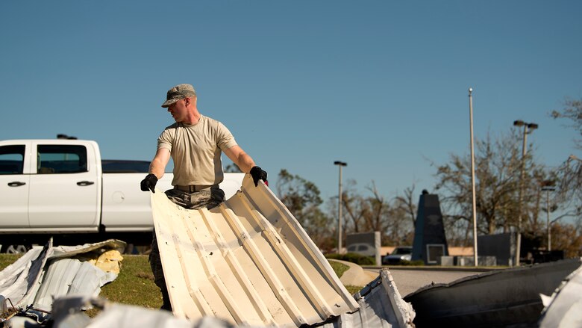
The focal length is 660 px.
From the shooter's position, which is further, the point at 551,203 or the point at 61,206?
the point at 551,203

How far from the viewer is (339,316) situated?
4.74 metres

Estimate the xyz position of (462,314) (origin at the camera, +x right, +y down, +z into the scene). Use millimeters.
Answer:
(1295, 1129, 5004)

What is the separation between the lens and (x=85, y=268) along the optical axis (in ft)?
26.7

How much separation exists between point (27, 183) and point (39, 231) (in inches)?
34.7

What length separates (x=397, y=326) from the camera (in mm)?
4387

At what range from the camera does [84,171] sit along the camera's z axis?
12.0 m

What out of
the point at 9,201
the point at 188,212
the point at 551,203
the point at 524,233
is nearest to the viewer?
the point at 188,212

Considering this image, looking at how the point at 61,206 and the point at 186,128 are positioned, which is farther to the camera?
the point at 61,206

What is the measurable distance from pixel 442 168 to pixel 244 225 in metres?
37.9

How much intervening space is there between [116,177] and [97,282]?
423 cm

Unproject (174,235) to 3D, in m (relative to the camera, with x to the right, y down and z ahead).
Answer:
(-0.94, 0.57, 5.33)

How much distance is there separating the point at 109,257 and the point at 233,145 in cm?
369

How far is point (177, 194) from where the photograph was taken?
6.13 m

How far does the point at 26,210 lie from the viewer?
38.6 ft

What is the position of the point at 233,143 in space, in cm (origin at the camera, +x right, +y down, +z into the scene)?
(-54, -19, 616)

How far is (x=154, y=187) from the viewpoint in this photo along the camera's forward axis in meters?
5.58

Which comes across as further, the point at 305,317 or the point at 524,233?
the point at 524,233

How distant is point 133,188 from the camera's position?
1191 cm

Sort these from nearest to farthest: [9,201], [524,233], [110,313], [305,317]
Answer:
1. [110,313]
2. [305,317]
3. [9,201]
4. [524,233]

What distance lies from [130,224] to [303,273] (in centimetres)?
758

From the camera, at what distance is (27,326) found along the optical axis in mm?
3316

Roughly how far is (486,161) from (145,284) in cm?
3601
